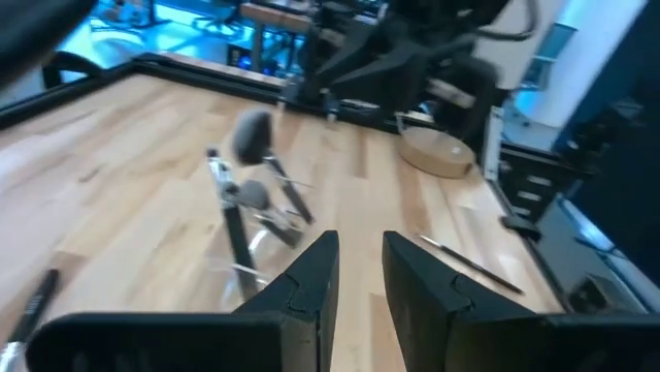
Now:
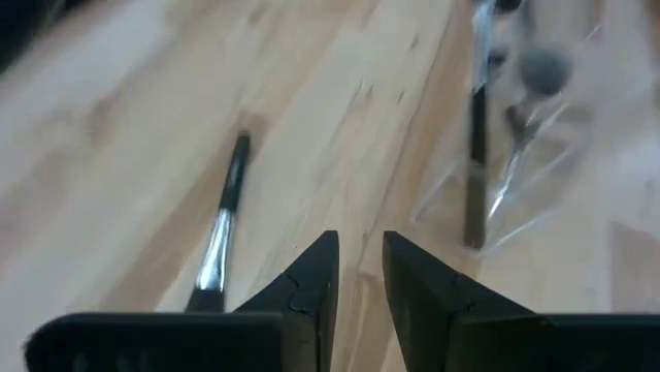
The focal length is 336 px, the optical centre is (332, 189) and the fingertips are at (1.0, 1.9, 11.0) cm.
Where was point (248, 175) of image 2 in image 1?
[51, 303]
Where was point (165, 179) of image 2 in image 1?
out of view
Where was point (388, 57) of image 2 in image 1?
[203, 201]
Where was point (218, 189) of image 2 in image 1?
[11, 325]
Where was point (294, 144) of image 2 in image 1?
[106, 273]
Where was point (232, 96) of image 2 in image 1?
[49, 241]
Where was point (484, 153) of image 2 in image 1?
[250, 260]
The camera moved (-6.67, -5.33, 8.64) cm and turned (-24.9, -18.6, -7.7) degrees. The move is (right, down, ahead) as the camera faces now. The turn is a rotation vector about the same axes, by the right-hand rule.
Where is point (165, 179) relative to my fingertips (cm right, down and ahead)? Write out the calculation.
Same point in image 1: out of view, so can't triangulate
Depth ≈ 23.7 cm
Right of the camera = (x - centre x) * depth / focal length = (165 - 332) * 23.7 / 336 = -11.8 cm
Down from the camera = (y - centre y) * depth / focal length = (179 - 189) * 23.7 / 336 = -0.7 cm
From the fingertips = (right, down, depth) - fingertips = (-11.8, -0.7, 23.7) - (1.0, 1.9, 11.0) = (-12.8, -2.6, 12.7) cm
Between the fingers? no
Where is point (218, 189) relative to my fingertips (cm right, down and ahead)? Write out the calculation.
Same point in image 1: (11, 325)
Lens distortion: small
Corrected for the turn = (11, 325) rotated by (24.9, 18.6, 7.7) degrees = (181, 134)
Disparity in y = 134 - 189 = -55 px
Pixels from centre = 134 - 189 = -55 px
Depth = (focal length * move down - pixels from centre * move ahead) / disparity = (336 * (-5.33) - (-55) * 8.64) / (-55) = (-1790.88 - (-475.2)) / (-55) = -1315.68 / (-55) = 23.9 cm
Right of the camera = (x - centre x) * depth / focal length = (218 - 332) * 23.9 / 336 = -8.1 cm
Down from the camera = (y - centre y) * depth / focal length = (189 - 189) * 23.9 / 336 = 0.0 cm
From the fingertips = (right, down, depth) - fingertips = (-8.1, 0.0, 23.9) - (1.0, 1.9, 11.0) = (-9.1, -1.9, 12.9) cm
Between the fingers? no
